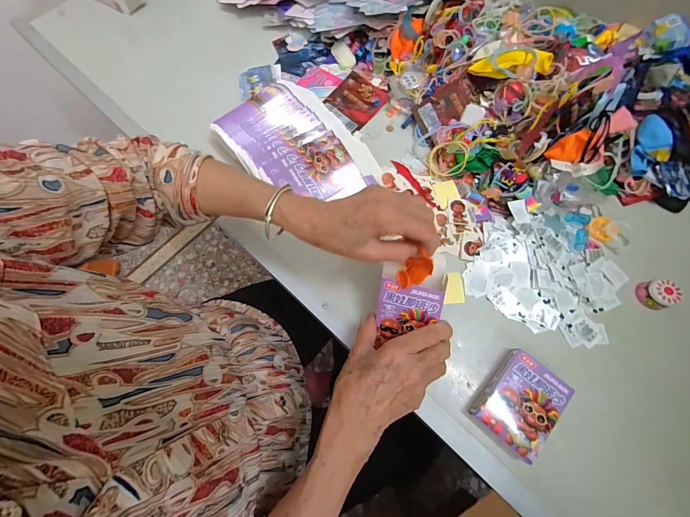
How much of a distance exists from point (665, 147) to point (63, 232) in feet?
2.150

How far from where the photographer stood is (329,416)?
0.272 m

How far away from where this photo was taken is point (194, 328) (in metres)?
0.303

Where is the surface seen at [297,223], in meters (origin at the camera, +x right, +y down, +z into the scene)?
(-0.043, -0.032, 0.284)

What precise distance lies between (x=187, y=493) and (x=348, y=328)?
211 mm

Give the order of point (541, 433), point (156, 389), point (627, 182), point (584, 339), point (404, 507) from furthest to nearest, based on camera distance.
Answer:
point (404, 507), point (627, 182), point (584, 339), point (541, 433), point (156, 389)

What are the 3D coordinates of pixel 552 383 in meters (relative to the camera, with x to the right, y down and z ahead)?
(0.220, 0.133, 0.329)

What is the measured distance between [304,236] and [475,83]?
348 millimetres

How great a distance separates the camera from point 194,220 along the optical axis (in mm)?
356

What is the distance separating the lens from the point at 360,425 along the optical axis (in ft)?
0.880

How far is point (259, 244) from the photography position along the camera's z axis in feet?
1.384

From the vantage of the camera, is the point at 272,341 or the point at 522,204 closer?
the point at 522,204

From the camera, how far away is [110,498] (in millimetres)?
178

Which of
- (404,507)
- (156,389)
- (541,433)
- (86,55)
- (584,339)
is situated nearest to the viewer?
(156,389)

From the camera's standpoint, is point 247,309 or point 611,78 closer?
point 611,78

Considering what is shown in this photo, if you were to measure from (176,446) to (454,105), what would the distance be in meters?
0.506

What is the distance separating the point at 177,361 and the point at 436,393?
0.880ft

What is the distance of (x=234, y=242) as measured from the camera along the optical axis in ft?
3.689

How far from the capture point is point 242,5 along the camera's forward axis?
56.5cm

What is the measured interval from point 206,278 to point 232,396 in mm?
861

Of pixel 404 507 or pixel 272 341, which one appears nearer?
pixel 272 341

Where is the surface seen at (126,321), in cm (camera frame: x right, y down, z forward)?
(-16.9, 4.9, 23.8)

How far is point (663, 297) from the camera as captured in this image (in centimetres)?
35.7
